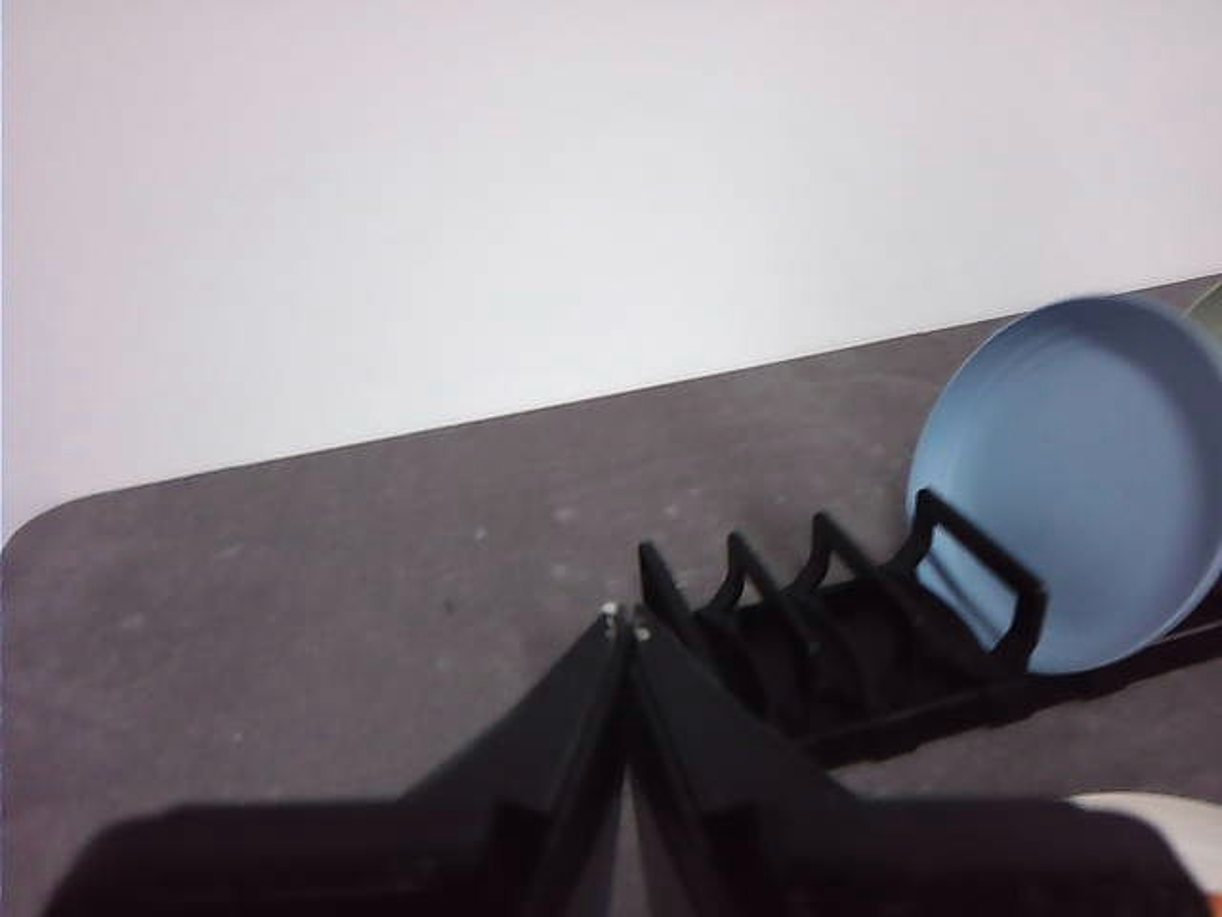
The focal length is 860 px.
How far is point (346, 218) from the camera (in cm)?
71.7
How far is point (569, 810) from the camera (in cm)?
8.1
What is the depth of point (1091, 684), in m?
0.444
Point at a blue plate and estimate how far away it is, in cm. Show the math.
Pixel: (1070, 478)
Edge pixels: (1063, 302), (1063, 675)
Apparent span = 675 − 302 = 373 px
Real span ≈ 19.8 cm
Depth = focal length × real span ÷ apparent span = 860 × 19.8 ÷ 373 = 45.7 cm
